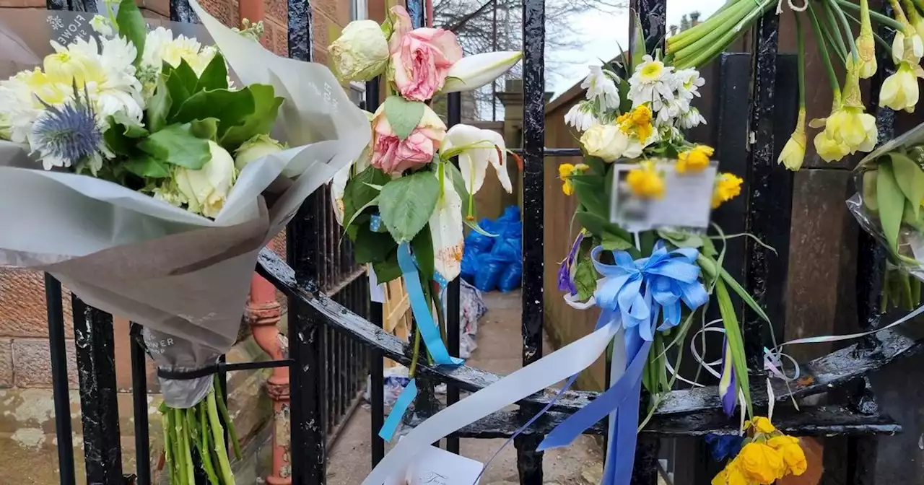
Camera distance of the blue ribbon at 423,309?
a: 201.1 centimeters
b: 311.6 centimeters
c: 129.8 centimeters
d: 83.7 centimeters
d
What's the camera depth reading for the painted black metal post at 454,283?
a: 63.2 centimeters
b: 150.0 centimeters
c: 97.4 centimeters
c
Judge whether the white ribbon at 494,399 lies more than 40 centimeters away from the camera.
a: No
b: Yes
b
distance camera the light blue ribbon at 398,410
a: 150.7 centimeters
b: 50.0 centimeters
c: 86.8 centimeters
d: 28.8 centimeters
c
